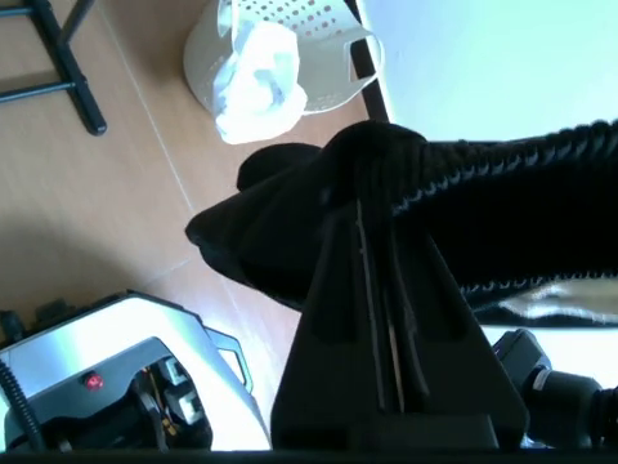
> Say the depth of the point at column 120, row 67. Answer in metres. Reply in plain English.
The point at column 120, row 67 lies at roughly 1.123 metres from the camera.
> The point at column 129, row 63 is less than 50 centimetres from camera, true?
no
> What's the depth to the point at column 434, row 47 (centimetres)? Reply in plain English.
Seen from the camera, the point at column 434, row 47 lies at a depth of 148.4 centimetres.
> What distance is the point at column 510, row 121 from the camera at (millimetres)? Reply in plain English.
The point at column 510, row 121 has a depth from the camera of 1365 millimetres.
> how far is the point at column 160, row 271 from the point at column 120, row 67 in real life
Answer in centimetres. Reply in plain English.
The real-world distance between the point at column 120, row 67 and the point at column 160, row 271 is approximately 54.0 centimetres.
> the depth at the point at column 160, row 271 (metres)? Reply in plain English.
From where the picture was taken, the point at column 160, row 271 is about 1.163 metres away.
